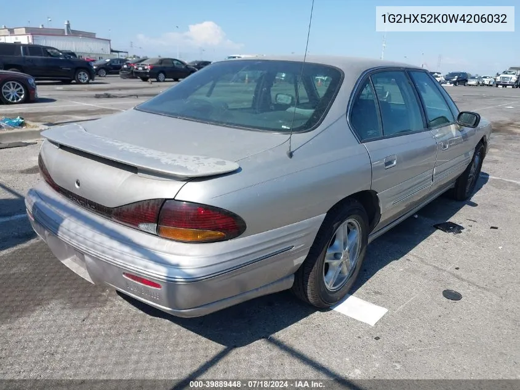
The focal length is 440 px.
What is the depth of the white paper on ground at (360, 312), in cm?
305.9
